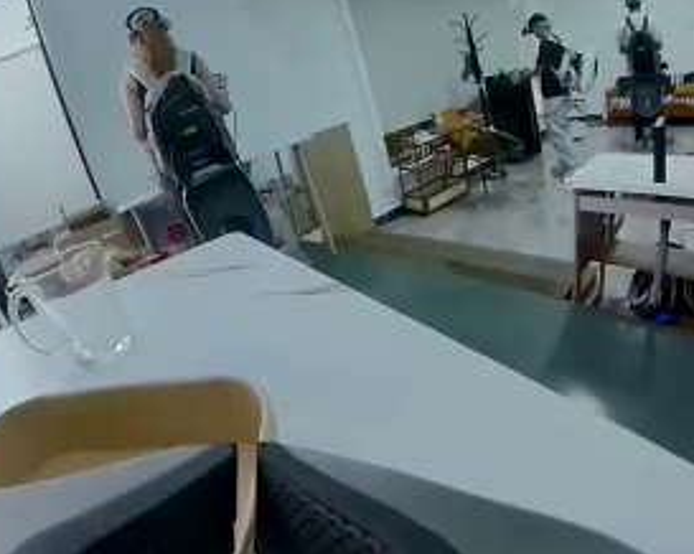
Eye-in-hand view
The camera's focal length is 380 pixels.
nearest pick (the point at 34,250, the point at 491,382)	The point at 491,382
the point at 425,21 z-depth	3.70 metres
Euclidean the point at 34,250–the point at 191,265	2.50 metres
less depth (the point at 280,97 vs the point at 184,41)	The point at 184,41
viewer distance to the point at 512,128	4.26 metres
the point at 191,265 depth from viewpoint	0.50 metres
